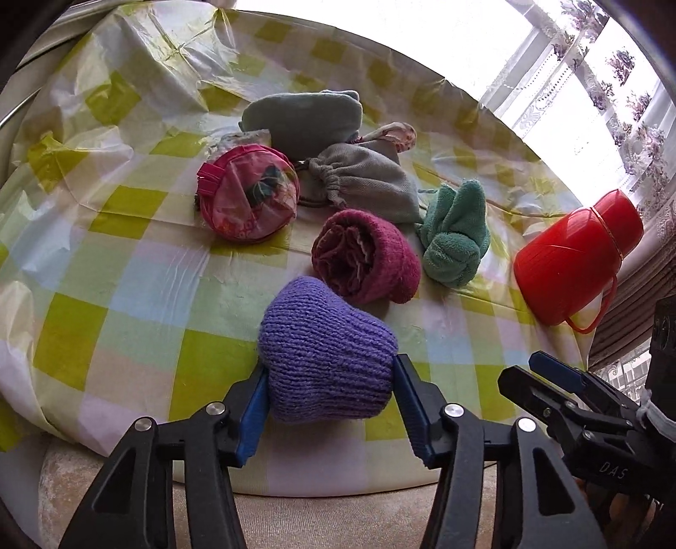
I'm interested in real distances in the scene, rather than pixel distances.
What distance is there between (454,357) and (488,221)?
30.1cm

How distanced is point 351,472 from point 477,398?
12.6cm

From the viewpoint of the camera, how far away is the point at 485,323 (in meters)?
0.234

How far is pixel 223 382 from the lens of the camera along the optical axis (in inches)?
5.02

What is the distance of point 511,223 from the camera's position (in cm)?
42.9

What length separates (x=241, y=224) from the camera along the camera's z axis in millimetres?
167

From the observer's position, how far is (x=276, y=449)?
11.8 cm

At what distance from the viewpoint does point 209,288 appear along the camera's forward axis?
5.97 inches

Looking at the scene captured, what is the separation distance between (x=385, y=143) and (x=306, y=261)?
16.8cm

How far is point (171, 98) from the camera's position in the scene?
0.645 ft

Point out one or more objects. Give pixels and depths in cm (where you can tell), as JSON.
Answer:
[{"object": "red plastic jug", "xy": [575, 262]}, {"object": "yellow-green checked plastic tablecloth", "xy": [106, 262]}, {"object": "round pink zip pouch", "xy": [249, 194], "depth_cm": 16.3}, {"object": "grey drawstring pouch", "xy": [363, 186], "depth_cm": 21.0}, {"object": "magenta knitted roll", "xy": [366, 258], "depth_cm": 15.2}]

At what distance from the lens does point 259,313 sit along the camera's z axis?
156 millimetres

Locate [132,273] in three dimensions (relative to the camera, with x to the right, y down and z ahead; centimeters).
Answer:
(-13.2, -1.2, 13.4)

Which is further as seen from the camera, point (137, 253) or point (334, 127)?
point (334, 127)

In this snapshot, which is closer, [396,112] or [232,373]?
[232,373]

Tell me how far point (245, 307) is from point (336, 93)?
21.5 centimetres

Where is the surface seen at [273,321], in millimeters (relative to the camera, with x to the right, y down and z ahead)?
(-25, 13, 107)

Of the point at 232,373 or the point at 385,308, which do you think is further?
the point at 385,308
